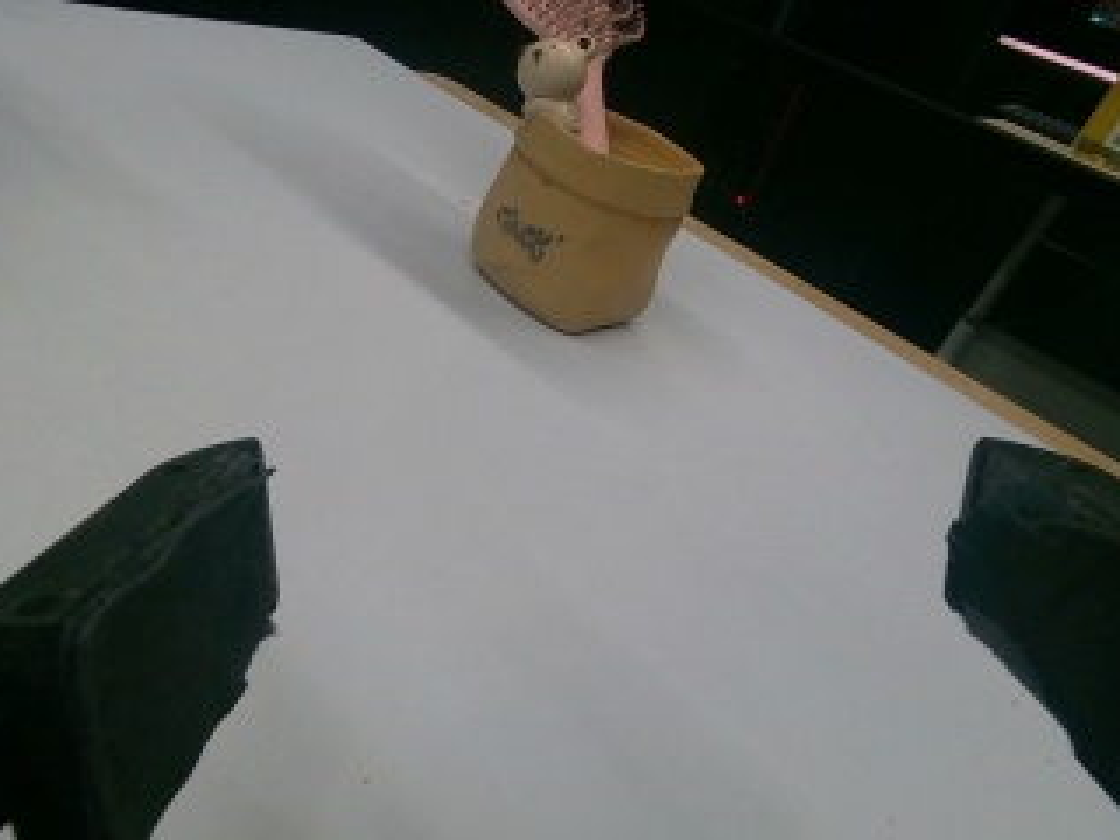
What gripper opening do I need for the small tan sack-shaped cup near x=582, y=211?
2.9 in, roughly.
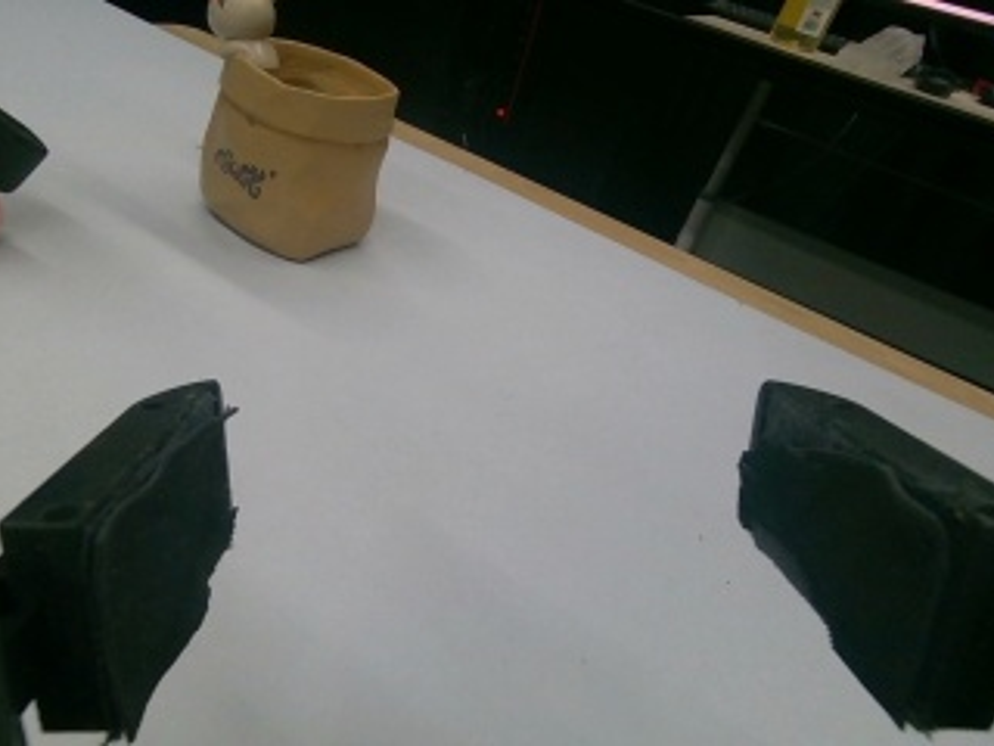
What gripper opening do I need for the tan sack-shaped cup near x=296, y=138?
3.0 in, roughly.
